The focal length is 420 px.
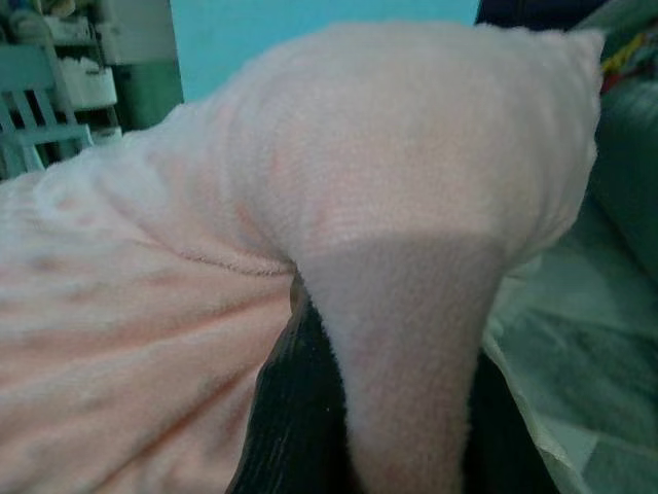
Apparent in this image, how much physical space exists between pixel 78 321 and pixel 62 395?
0.063 feet

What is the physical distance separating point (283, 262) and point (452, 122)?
5.1 cm

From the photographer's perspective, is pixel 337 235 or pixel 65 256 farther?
pixel 65 256

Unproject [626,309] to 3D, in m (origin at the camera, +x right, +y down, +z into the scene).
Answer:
(0.671, 0.145, 0.950)

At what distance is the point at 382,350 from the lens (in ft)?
0.19

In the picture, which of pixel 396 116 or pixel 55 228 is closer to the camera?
pixel 396 116

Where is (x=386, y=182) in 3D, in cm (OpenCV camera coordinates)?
(0.8, -0.9, 5.9)

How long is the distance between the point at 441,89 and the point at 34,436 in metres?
0.11

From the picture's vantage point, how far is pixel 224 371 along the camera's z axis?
0.10 m

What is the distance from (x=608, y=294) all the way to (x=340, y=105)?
1158mm

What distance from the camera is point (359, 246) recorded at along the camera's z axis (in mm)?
58

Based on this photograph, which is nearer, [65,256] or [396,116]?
[396,116]

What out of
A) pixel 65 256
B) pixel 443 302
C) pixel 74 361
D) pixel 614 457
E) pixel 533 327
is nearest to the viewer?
pixel 443 302

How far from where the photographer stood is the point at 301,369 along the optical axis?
61 mm

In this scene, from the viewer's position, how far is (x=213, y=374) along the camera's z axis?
0.318 ft

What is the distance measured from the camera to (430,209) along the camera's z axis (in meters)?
0.06

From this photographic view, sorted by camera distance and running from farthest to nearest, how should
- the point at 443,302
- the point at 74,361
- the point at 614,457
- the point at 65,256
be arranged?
the point at 614,457 > the point at 65,256 > the point at 74,361 > the point at 443,302

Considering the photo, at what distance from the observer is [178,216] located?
11.1 centimetres

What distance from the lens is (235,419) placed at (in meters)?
0.10

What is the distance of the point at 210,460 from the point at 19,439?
0.04m

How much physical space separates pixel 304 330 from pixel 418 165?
0.03 m

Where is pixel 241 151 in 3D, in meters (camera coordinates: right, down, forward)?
(-0.018, -0.019, 0.086)

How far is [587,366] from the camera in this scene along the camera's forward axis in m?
0.80
